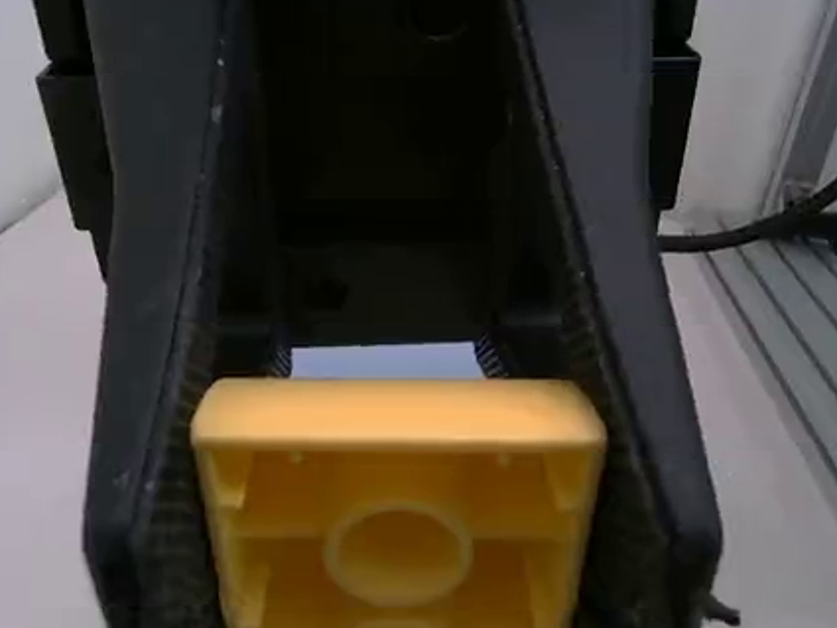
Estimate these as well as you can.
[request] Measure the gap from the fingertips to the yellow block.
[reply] 0.029 meters.
